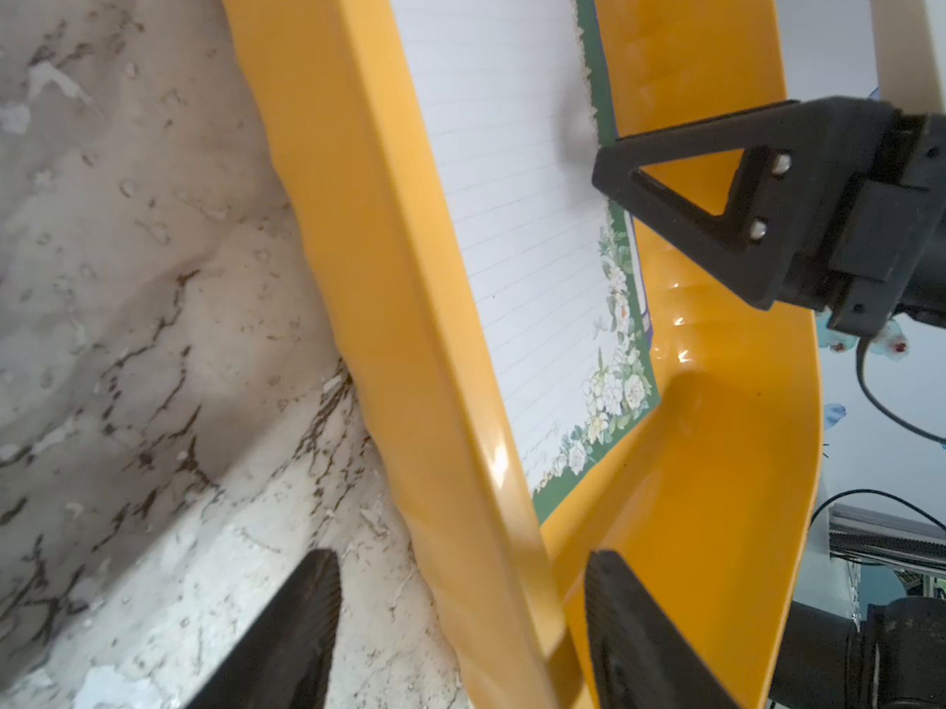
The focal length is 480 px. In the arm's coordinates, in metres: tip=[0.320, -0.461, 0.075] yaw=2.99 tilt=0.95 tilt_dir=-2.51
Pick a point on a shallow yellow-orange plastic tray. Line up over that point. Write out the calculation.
Shallow yellow-orange plastic tray: at (700, 492)
Spot straight below the gripper: (458, 567)
Offset right in the image ≈ 0.190 m
Offset up in the image ≈ -0.021 m, after correcting for the viewing angle (in raw pixels, the point is above the landing spot)
Image right, in the arm's axes = (cos(yaw), sin(yaw)) = (cos(2.99), sin(2.99)) = (-0.989, 0.151)
Image up, in the arm's axes = (-sin(yaw), cos(yaw)) = (-0.151, -0.989)
Move = offset right × image right + offset up × image up = 0.190 × (-0.989, 0.151) + (-0.021) × (-0.151, -0.989) = (-0.185, 0.049) m
New position = tip + move = (0.320, -0.461) + (-0.185, 0.049) = (0.135, -0.412) m
Distance to move = √((-0.185)² + 0.049²) = 0.191 m
Lined up to begin with (within 0.02 m)? 0.191 ≥ 0.02, so no
